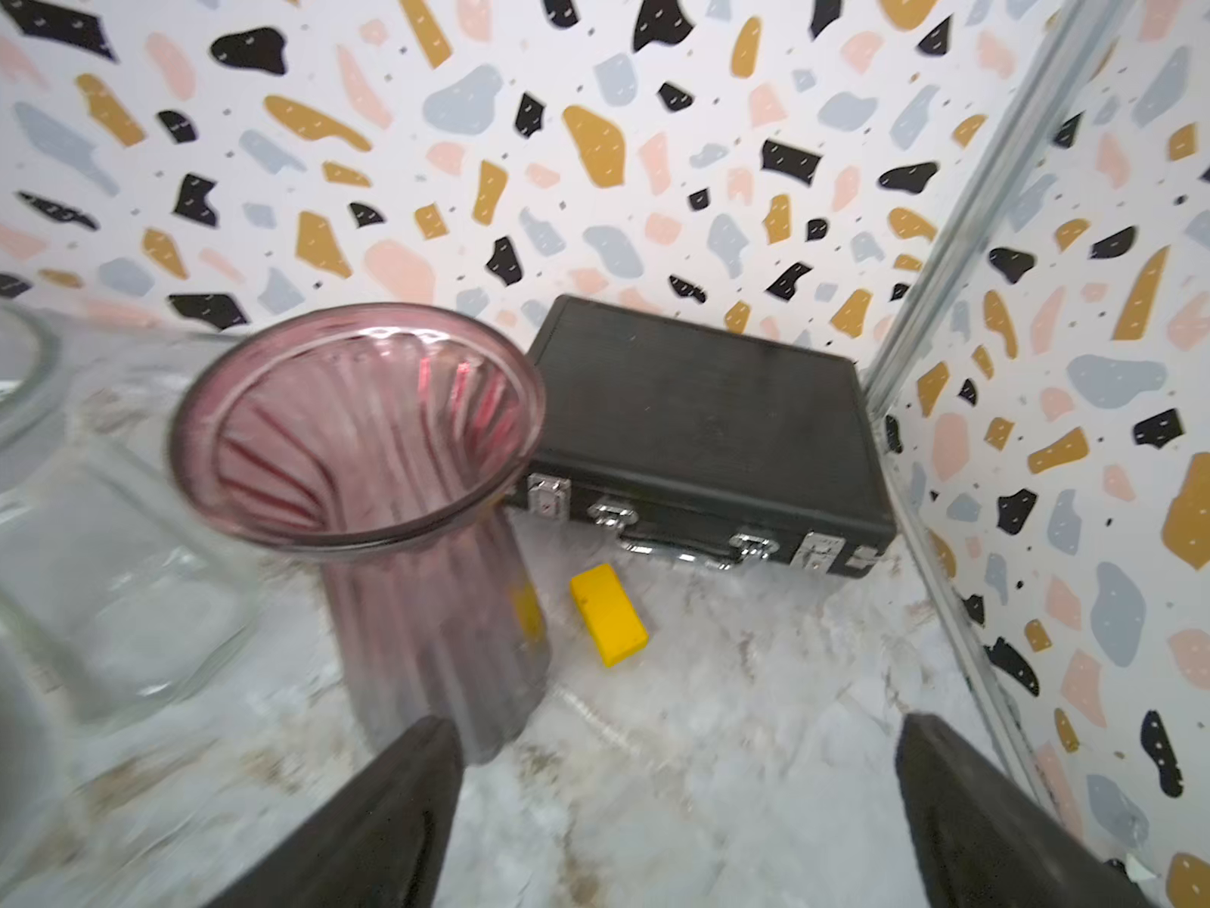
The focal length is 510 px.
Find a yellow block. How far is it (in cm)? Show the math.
Position in the image: (619, 635)
Edges: (588, 571), (629, 655)
Size in the image = sqrt((629 - 588)^2 + (655 - 571)^2) = 93 px
True size: about 5.9 cm
Depth = focal length * true size / size in the image = 510 * 5.9 / 93 = 32.4 cm
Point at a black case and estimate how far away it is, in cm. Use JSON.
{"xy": [705, 433], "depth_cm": 38.2}
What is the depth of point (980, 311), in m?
0.474
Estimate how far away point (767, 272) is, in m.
0.495
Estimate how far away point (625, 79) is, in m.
0.379
